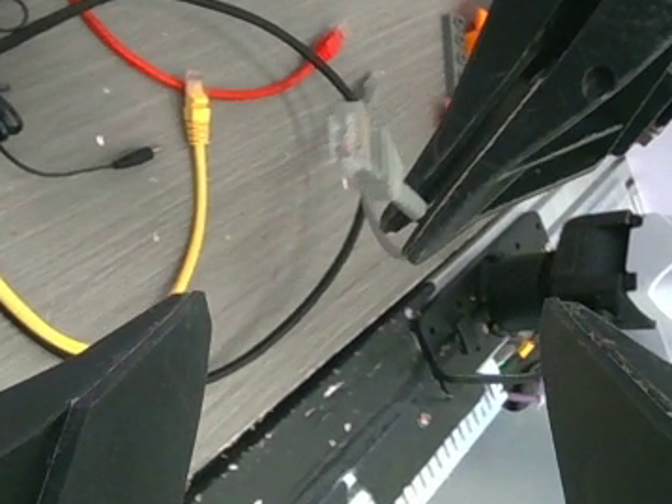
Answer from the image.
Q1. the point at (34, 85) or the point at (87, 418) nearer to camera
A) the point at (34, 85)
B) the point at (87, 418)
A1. B)

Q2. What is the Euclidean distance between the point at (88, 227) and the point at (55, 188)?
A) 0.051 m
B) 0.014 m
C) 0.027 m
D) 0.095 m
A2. C)

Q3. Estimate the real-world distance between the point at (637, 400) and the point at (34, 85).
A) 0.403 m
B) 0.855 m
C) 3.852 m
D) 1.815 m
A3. A)

